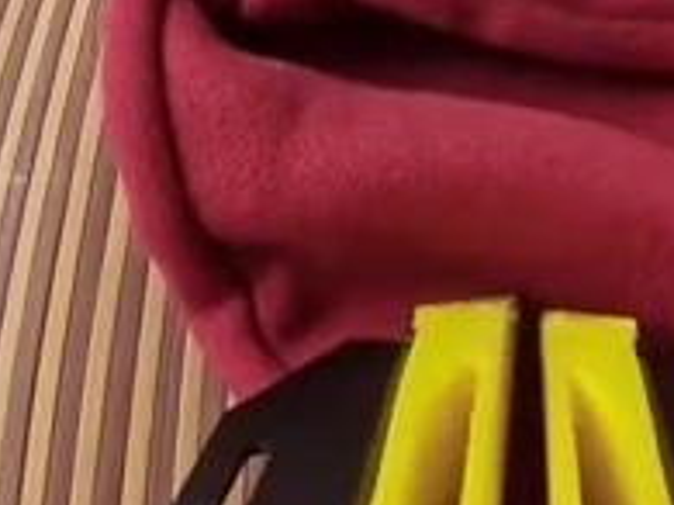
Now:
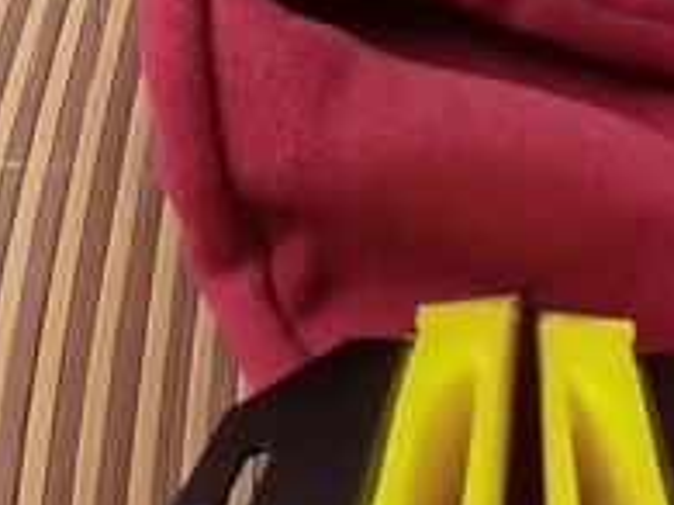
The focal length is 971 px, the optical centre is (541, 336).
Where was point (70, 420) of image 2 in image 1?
[70, 413]
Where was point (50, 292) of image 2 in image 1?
[51, 296]
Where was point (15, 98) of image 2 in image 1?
[20, 119]
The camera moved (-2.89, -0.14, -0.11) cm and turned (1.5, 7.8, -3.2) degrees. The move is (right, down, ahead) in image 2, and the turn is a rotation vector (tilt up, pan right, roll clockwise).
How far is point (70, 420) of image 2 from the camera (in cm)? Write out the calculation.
Match in image 1: (70, 413)
Lens distortion: too large to triangulate
Depth ≈ 15.2 cm
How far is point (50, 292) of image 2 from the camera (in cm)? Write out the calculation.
Match in image 1: (51, 296)
Lens distortion: too large to triangulate
Depth ≈ 16.0 cm
